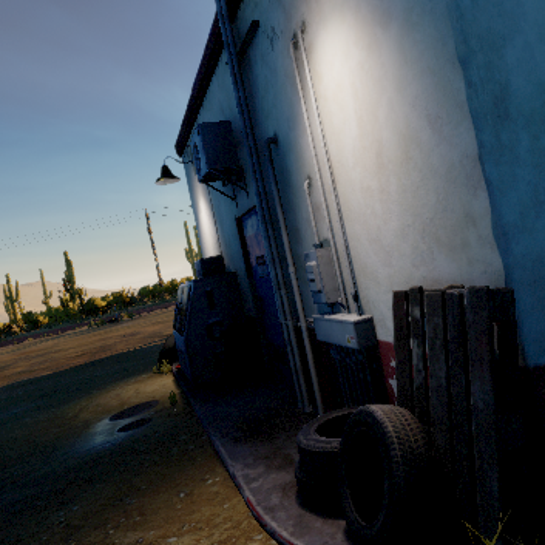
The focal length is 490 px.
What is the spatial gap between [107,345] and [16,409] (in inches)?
342

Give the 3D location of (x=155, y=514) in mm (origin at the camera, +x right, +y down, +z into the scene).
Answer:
(-820, 1726, 3704)

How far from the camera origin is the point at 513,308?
2016 millimetres

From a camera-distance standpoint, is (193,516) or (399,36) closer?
(399,36)

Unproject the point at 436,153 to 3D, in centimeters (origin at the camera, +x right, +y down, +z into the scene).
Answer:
(81, -58, 233)

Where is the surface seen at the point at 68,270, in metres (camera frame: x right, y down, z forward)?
(-26.44, -0.41, 67.68)

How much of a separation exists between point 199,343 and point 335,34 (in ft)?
16.3

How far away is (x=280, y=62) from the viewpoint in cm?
402

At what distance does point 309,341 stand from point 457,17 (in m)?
3.05

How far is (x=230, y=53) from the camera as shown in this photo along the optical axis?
191 inches

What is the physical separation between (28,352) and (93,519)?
881 inches

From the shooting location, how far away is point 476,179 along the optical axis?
6.89 feet

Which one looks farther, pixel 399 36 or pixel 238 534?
pixel 238 534

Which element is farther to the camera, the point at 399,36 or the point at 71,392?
the point at 71,392

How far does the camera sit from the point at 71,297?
67.0 meters

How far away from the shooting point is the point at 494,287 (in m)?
2.13

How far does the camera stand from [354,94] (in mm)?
2970

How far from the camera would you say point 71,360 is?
17165 millimetres

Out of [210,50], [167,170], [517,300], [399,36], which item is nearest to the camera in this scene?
[517,300]

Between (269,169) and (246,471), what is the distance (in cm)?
253

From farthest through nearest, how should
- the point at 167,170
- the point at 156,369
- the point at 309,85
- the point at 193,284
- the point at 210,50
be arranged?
the point at 156,369
the point at 167,170
the point at 193,284
the point at 210,50
the point at 309,85

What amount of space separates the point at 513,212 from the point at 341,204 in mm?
1518

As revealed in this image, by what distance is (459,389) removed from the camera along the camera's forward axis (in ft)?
7.18
